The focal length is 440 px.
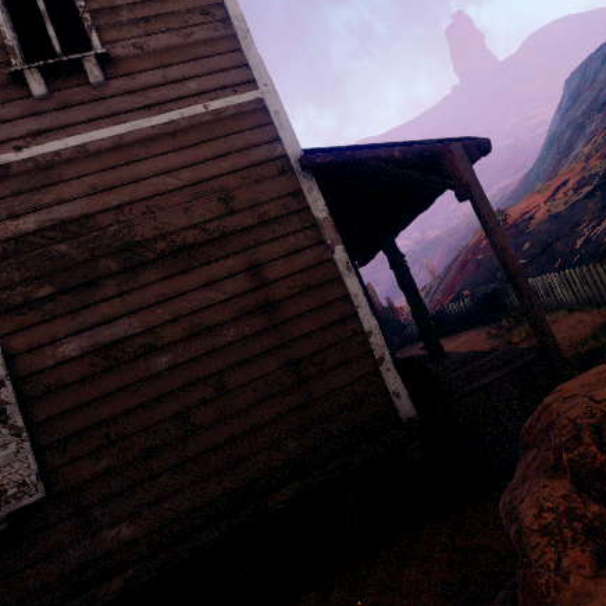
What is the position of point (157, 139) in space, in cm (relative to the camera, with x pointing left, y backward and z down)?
(154, -485, -177)

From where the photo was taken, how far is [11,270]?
14.9 feet

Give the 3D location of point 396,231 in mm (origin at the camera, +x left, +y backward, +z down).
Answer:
(-1768, -8044, -1347)

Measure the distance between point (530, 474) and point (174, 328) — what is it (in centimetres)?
342

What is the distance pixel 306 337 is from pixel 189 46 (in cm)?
357

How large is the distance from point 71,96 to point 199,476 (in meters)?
4.07

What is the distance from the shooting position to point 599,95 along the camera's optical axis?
3549cm

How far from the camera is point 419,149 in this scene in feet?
16.3

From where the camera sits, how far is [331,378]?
4.69 m

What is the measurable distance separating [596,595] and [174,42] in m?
5.84

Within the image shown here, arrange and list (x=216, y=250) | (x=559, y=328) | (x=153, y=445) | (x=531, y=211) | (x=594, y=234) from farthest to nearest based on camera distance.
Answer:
1. (x=531, y=211)
2. (x=594, y=234)
3. (x=559, y=328)
4. (x=216, y=250)
5. (x=153, y=445)

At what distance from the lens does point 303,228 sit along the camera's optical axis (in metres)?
4.87

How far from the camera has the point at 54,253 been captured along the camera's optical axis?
460 centimetres

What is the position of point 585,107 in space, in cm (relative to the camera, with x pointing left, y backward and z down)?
(-2609, -3660, -1798)

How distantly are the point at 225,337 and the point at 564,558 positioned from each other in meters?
3.46

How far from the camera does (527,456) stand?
8.19 ft

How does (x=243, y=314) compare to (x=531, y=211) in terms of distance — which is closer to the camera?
(x=243, y=314)

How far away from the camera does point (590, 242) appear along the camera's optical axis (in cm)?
1470

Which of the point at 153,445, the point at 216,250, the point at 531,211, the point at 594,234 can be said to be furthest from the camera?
the point at 531,211

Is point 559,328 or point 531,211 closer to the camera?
point 559,328

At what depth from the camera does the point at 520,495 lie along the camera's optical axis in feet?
7.23

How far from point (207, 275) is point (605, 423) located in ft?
12.2

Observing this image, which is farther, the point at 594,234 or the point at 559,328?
the point at 594,234
